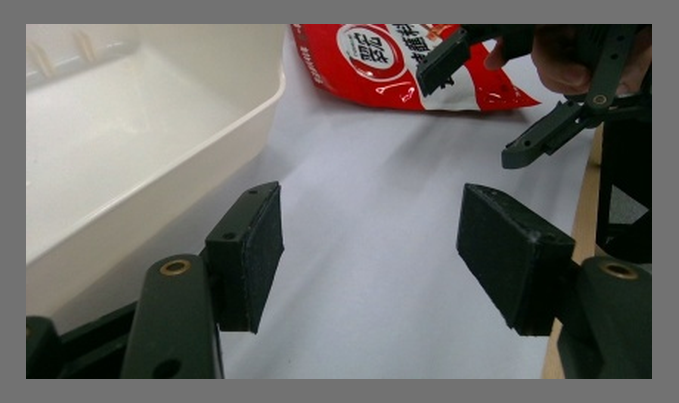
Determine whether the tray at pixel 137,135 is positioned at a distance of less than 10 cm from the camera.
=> no
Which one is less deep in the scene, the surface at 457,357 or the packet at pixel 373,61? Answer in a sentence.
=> That's the surface at 457,357.
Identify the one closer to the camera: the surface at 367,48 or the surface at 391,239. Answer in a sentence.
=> I'd say the surface at 391,239.
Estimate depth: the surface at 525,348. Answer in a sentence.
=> The surface at 525,348 sits about 18.1 cm away.
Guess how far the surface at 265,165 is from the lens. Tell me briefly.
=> Approximately 20.0 cm.
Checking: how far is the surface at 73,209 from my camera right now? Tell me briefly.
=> 15.3 cm.
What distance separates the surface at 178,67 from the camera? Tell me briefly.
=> 21.5 cm or so.
